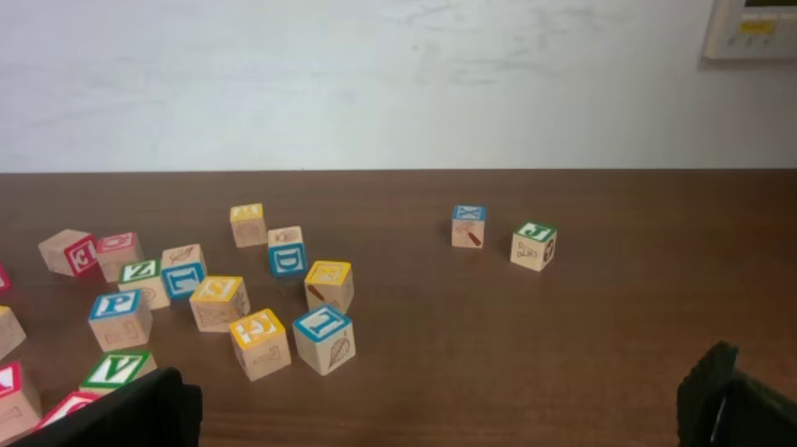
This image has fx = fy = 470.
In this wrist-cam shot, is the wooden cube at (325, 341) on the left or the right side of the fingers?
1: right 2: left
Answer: 2: left
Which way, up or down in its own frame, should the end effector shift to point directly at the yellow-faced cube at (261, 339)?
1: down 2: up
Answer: 1: down
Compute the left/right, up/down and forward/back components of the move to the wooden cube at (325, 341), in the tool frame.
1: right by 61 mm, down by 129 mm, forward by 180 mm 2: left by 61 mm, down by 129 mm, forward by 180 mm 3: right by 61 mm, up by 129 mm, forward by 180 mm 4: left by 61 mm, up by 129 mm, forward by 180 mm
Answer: 2: left by 61 mm, down by 129 mm, forward by 180 mm
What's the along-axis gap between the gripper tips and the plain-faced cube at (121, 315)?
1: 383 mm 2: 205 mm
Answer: 2: 205 mm
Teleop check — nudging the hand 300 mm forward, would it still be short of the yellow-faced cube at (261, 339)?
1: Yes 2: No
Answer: 2: No
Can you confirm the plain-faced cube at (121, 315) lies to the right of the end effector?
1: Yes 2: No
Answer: 2: No
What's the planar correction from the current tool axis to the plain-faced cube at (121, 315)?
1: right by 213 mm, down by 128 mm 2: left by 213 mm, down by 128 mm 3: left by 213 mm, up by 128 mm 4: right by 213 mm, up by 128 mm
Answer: 2: left by 213 mm, down by 128 mm
